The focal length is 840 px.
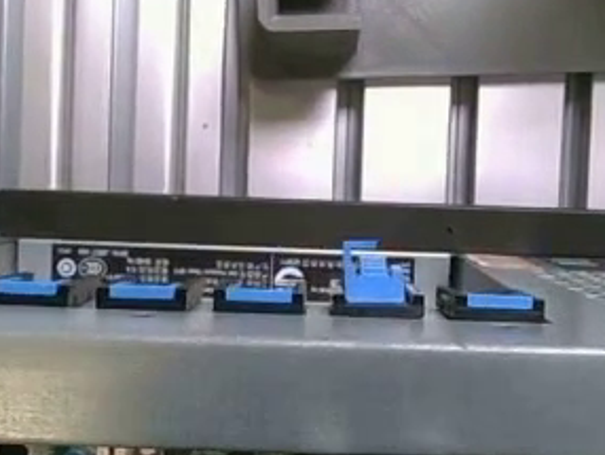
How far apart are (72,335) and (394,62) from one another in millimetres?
189

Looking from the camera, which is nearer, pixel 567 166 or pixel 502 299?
pixel 502 299

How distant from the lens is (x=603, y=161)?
28.9cm

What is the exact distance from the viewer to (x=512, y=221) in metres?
0.27

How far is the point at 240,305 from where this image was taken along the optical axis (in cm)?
14.0

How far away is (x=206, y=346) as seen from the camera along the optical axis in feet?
0.39

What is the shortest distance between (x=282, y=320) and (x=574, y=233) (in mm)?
167

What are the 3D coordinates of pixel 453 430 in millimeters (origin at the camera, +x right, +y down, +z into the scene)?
(22, 29, 119)

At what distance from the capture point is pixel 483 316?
0.456ft

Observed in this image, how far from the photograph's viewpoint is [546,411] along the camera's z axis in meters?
0.12

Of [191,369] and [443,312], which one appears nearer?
[191,369]

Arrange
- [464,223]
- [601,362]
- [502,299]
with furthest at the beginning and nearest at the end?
[464,223], [502,299], [601,362]

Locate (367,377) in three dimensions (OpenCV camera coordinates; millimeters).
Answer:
(9, 21, 119)

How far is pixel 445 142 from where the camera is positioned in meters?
0.29

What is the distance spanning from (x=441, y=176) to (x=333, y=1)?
7.0cm

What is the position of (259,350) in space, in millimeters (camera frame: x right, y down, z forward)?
(-6, 17, 119)

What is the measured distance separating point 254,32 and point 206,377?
0.19m

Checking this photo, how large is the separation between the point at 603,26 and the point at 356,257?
0.551 ft

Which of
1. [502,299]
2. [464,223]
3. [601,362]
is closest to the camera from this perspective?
[601,362]

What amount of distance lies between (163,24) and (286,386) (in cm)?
19.9

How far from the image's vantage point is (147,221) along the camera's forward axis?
0.28m

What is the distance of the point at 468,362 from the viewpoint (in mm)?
119

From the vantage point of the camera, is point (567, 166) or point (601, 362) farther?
point (567, 166)
